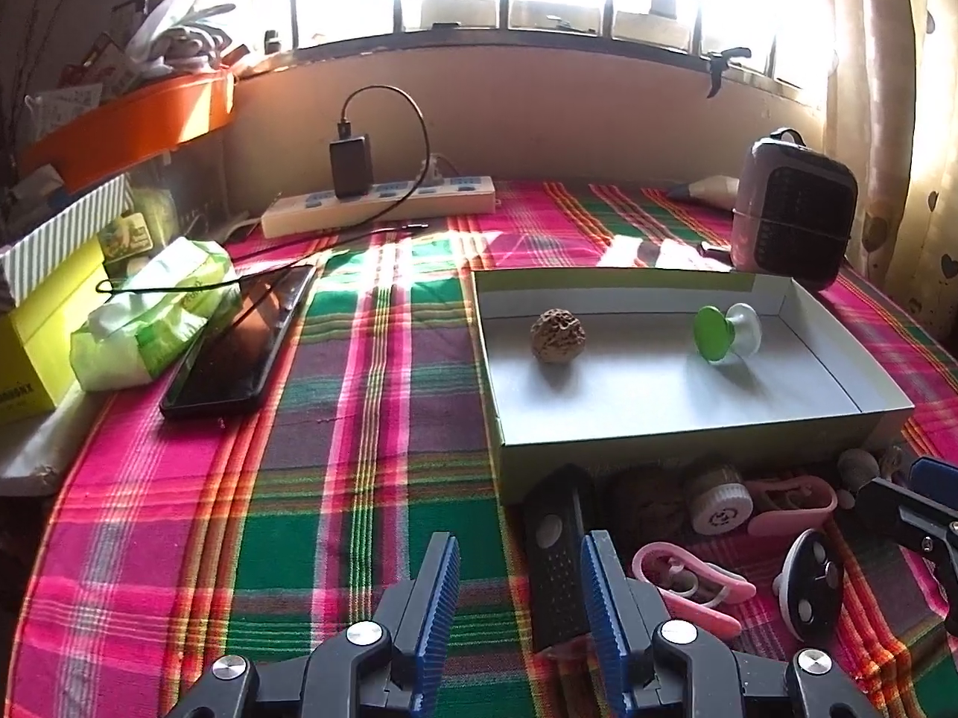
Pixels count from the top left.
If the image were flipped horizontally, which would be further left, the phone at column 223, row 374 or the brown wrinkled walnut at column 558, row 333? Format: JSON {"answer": "the brown wrinkled walnut"}
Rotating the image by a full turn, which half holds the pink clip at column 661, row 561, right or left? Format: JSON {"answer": "right"}
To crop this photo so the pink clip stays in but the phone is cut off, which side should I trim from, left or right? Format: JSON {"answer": "left"}
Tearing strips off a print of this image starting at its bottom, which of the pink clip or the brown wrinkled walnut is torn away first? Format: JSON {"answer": "the pink clip"}
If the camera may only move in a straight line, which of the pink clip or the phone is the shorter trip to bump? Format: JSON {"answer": "the pink clip"}
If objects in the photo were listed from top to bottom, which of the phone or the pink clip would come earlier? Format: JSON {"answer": "the phone"}
